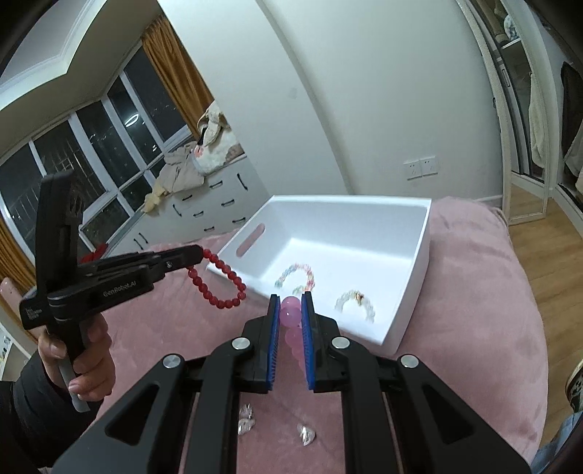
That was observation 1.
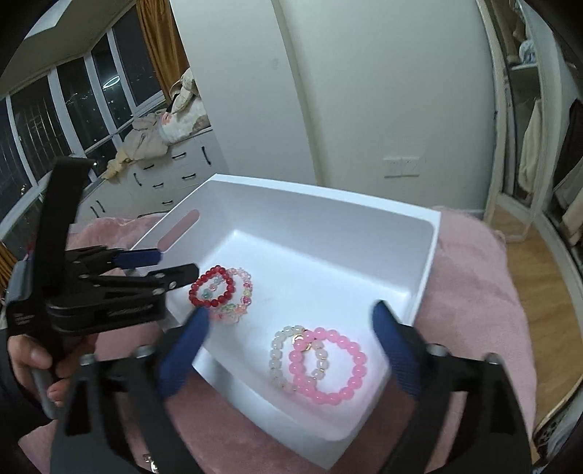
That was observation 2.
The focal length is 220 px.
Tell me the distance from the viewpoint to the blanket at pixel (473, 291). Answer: 6.8 inches
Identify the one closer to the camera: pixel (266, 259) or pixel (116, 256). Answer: pixel (116, 256)
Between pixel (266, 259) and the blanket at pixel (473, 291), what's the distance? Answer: 10.1 inches
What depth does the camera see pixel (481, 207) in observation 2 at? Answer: 35.2 inches
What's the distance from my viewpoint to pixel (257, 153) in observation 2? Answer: 34.2 inches
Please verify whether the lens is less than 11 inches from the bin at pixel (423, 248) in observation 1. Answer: yes
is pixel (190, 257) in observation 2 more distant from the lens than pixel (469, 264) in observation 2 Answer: yes
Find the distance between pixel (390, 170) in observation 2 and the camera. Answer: 36.5 inches
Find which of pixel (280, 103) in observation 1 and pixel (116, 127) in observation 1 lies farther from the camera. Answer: pixel (116, 127) in observation 1
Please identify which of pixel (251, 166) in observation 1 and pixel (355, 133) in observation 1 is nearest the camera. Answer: pixel (355, 133) in observation 1
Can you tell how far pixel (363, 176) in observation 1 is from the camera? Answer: 41.7 inches
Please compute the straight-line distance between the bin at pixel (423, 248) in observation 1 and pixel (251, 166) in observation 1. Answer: 52.2 inches
